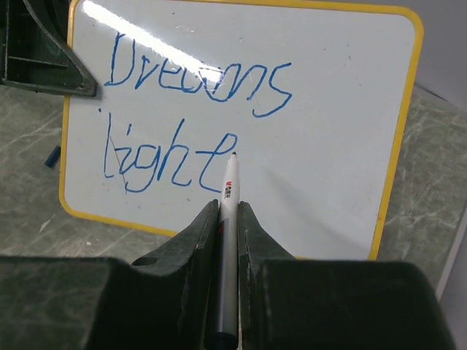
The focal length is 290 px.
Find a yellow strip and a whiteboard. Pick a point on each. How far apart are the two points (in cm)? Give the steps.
Yellow strip: pixel (375, 243), depth ≈ 23.2 cm
Whiteboard: pixel (294, 85), depth ≈ 22.8 cm
Gap in the image plane ≈ 14.4 cm
Depth gap = 23.2 - 22.8 = 0.4 cm
Total distance = √(gap in the image plane² + depth gap²) = √(14.4² + 0.4²) = 14.4 cm
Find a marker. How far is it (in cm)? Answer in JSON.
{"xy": [221, 335], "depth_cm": 7.7}
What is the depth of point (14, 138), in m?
0.546
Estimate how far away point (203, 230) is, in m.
0.105
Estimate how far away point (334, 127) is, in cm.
22.6
